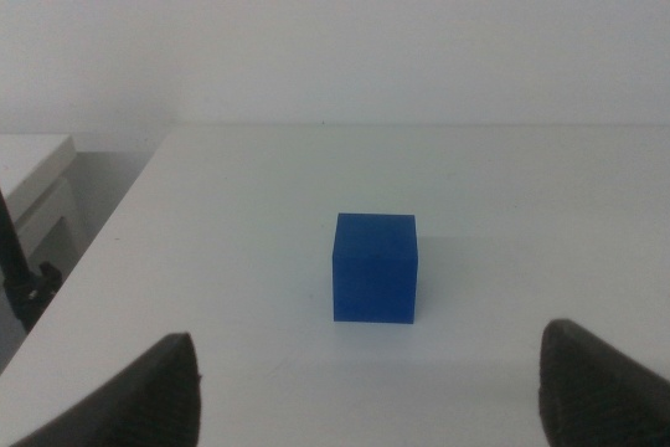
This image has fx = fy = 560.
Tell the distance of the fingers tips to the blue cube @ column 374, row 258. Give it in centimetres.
20.6
